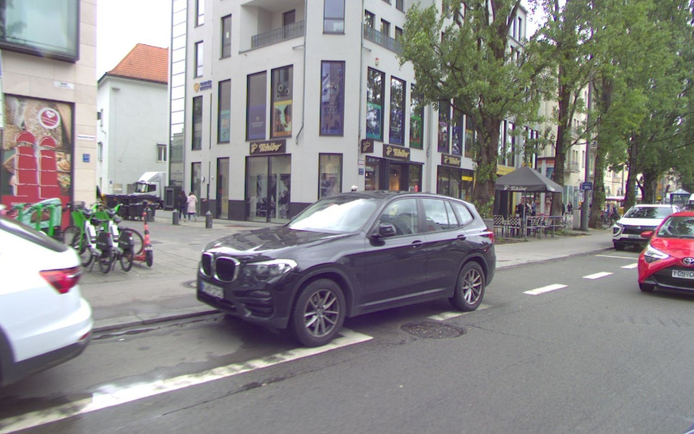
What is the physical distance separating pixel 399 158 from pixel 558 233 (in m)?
8.49

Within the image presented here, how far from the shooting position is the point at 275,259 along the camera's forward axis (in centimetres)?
483

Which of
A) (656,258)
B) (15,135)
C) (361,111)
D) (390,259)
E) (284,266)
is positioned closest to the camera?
(284,266)

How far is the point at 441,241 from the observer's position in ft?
21.0

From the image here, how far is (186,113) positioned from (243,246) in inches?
1157

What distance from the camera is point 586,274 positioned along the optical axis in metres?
10.8

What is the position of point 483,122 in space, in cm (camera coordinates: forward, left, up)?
(1802, -506, 339)

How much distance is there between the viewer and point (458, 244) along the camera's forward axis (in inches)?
264

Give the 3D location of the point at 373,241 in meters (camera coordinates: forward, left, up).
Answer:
(5.72, -0.31, -0.29)

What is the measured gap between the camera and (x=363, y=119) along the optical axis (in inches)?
920

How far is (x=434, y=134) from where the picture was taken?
93.7 ft

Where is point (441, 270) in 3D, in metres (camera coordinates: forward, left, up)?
(6.46, -1.24, -0.69)

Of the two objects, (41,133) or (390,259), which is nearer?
(390,259)

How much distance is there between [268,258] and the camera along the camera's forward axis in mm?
4890

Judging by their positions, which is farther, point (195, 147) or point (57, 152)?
point (195, 147)

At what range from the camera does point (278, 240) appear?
511 centimetres

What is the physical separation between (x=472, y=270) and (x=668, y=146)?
39.6m

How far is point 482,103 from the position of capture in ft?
54.2

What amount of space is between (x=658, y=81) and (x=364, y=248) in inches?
1122

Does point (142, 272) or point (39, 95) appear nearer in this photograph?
point (142, 272)

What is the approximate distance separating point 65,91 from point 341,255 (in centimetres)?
1269

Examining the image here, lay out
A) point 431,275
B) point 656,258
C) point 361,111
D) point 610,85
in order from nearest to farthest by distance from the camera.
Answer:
point 431,275 → point 656,258 → point 361,111 → point 610,85

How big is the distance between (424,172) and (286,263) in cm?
2436
